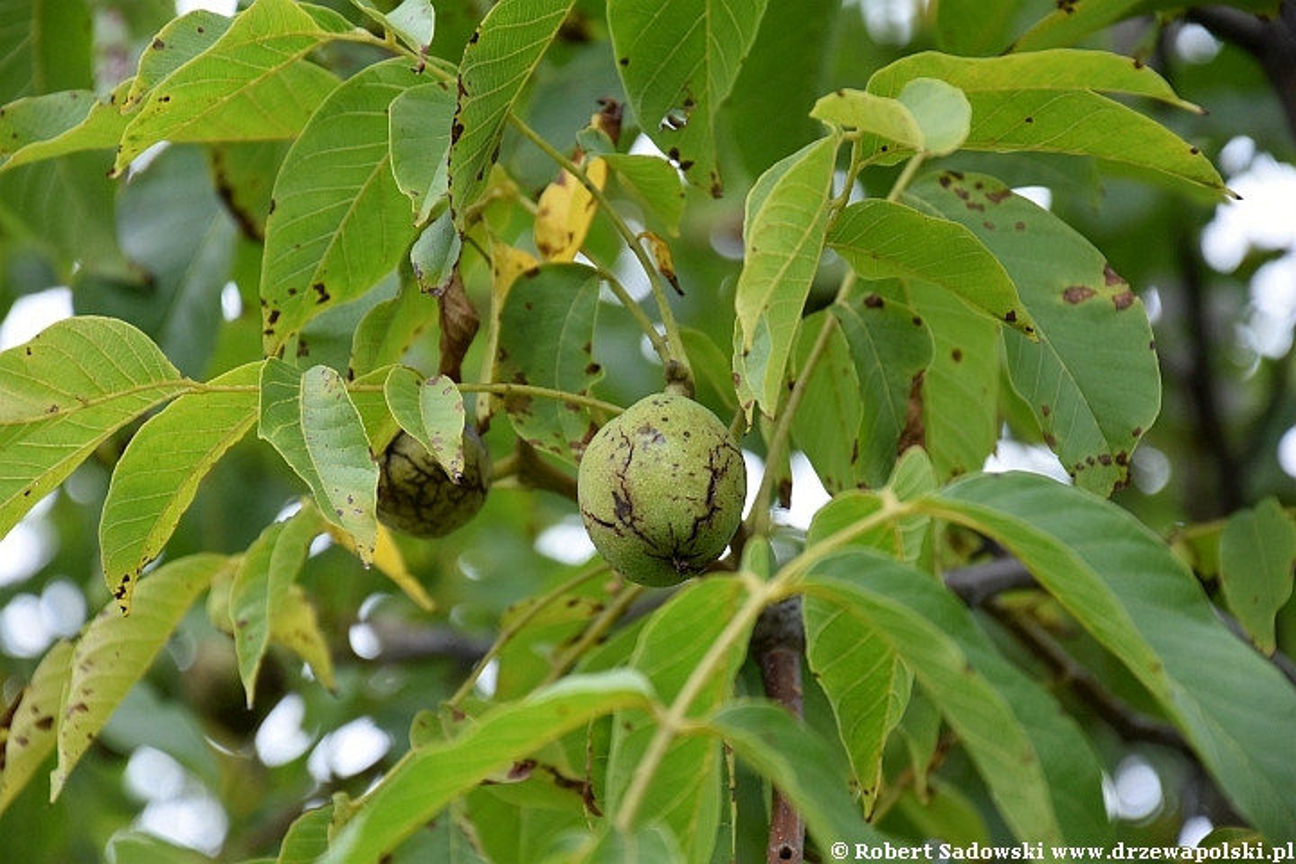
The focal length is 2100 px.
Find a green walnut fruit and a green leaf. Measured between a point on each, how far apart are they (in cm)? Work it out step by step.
Green walnut fruit: at (661, 490), depth ≈ 53.9 cm
Green leaf: at (1059, 107), depth ≈ 53.6 cm
Difference across the image ≈ 14.1 cm
Depth difference = 53.9 - 53.6 = 0.3 cm
Distance = √(difference across the image² + depth difference²) = √(14.1² + 0.3²) = 14.1 cm
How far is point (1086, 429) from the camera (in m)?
0.598
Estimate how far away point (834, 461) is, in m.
0.662
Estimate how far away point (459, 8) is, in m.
0.770
